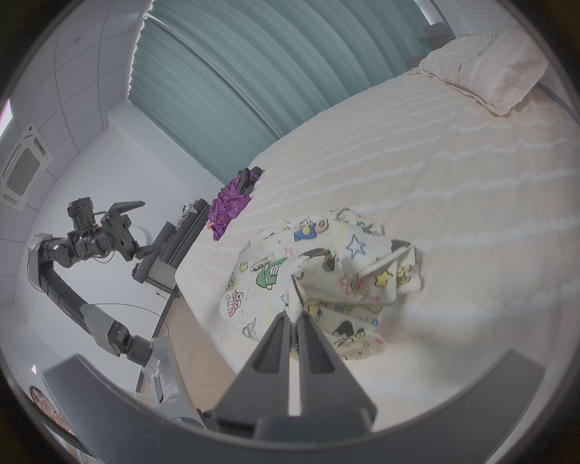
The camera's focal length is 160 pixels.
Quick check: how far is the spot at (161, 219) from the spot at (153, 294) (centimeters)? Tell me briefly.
roughly 120 cm

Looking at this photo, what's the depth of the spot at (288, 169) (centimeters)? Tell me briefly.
60 cm from the camera.

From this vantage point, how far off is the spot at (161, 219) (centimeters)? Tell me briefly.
Roughly 204 cm from the viewpoint.

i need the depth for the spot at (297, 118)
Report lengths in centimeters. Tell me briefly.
I'd say 133 cm.

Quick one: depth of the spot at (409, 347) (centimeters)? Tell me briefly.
It's 10 cm away.

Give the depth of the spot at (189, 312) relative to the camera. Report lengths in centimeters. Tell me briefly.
Approximately 163 cm.

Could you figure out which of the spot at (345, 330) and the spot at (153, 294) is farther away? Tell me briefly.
Probably the spot at (153, 294).

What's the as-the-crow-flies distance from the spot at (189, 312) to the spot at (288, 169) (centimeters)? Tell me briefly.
About 205 cm, straight-line.

